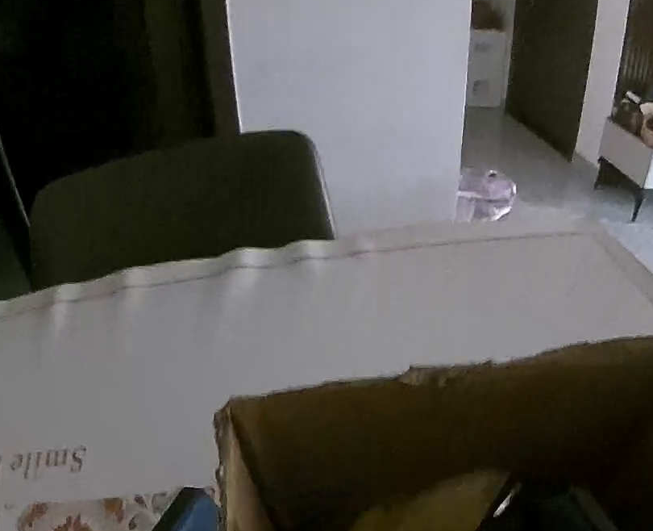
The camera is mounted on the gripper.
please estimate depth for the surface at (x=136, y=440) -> Maybe 35.3 cm.
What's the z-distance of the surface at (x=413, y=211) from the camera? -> I'd estimate 145.6 cm.
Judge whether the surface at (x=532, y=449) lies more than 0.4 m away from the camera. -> No.
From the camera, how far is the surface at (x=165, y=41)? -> The surface at (x=165, y=41) sits about 119.5 cm away.
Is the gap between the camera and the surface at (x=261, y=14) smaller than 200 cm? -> Yes.
